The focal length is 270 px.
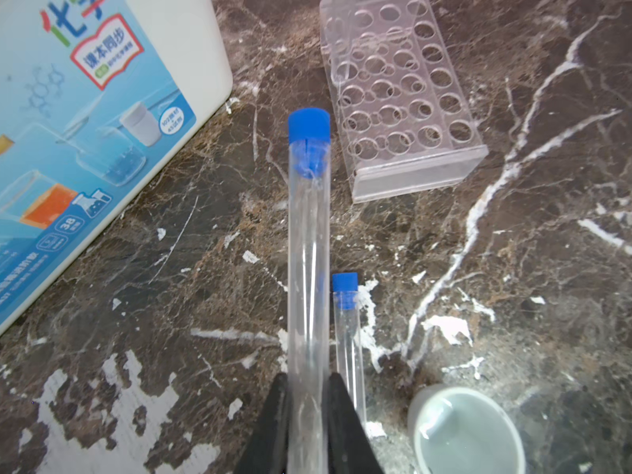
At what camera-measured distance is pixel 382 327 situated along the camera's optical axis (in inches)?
6.55

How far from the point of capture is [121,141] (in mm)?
152

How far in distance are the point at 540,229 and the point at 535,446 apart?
0.118 meters

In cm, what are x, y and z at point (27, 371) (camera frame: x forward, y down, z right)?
(16.7, 8.2, -18.9)

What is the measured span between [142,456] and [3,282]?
12.3 cm

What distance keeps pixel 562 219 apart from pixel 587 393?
96 millimetres

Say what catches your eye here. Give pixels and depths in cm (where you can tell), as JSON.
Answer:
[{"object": "clear holed rack", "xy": [400, 103]}, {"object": "long clear test tube", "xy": [309, 246]}, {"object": "white bin", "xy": [166, 61], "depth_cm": 14.6}, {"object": "small white bowl", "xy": [467, 431], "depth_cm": 14.3}]

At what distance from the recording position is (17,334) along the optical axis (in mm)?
173

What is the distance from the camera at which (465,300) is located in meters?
0.169

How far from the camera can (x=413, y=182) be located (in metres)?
0.174

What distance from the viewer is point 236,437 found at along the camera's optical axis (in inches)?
6.04

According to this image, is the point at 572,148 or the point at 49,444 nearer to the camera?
the point at 49,444

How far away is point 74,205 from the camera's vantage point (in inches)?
5.98

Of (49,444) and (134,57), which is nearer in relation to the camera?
(134,57)

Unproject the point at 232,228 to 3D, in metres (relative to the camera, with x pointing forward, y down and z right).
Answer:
(0.186, -0.005, -0.059)

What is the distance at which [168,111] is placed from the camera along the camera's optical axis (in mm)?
166

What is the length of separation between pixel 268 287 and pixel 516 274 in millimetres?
158
